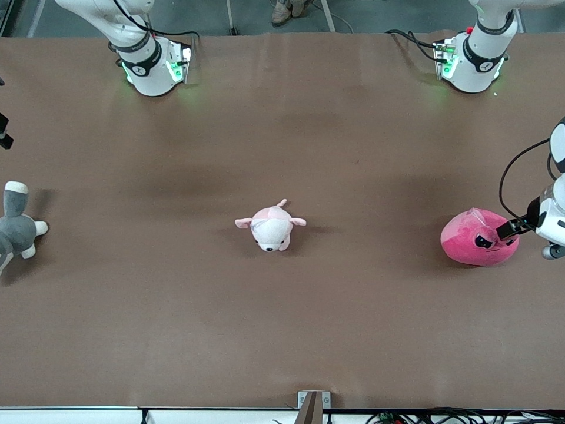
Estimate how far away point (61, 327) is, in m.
1.035
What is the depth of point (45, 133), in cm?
125.4
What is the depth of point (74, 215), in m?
1.145
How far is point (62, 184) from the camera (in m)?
1.183
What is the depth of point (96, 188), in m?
1.178
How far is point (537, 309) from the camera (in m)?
1.030
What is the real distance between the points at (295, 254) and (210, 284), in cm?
24.6
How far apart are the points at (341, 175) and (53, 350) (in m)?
0.912
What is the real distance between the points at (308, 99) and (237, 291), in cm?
64.7
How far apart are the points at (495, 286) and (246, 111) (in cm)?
91.4
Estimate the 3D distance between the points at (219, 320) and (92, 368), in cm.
33.8
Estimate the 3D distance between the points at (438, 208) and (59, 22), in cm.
268.1
